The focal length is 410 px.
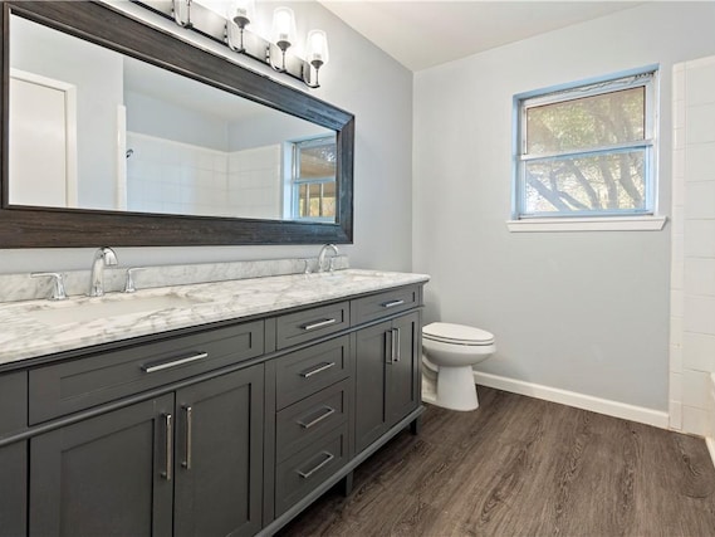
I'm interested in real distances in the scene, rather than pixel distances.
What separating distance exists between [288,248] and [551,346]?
1851 millimetres

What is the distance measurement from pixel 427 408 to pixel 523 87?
2.21 metres

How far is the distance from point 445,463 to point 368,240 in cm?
144

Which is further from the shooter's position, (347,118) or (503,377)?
(503,377)

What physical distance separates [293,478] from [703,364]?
226 cm

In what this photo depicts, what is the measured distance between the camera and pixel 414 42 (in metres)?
2.77

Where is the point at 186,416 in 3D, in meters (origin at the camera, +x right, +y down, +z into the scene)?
(-0.45, 0.39, 1.04)

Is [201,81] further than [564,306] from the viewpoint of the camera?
No

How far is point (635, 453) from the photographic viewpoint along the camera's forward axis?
210 cm

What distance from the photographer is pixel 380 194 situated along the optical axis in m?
2.90

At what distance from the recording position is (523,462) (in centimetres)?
200

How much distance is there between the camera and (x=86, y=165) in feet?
4.49

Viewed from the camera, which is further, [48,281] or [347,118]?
[347,118]

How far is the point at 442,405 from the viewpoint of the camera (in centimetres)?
263

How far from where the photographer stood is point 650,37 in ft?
7.79

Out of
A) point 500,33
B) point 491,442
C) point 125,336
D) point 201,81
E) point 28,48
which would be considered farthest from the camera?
point 500,33

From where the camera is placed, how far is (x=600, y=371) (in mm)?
2599

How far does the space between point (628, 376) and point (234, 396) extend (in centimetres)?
240

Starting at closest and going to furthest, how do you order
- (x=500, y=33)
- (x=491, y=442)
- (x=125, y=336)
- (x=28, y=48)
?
(x=125, y=336), (x=28, y=48), (x=491, y=442), (x=500, y=33)

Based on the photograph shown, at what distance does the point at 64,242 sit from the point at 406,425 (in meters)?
1.72

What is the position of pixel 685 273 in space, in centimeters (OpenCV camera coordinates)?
(179, 3, 231)

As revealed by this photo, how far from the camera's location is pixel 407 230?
3.24m

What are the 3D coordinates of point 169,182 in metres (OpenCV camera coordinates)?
(-0.77, -0.35, 1.63)
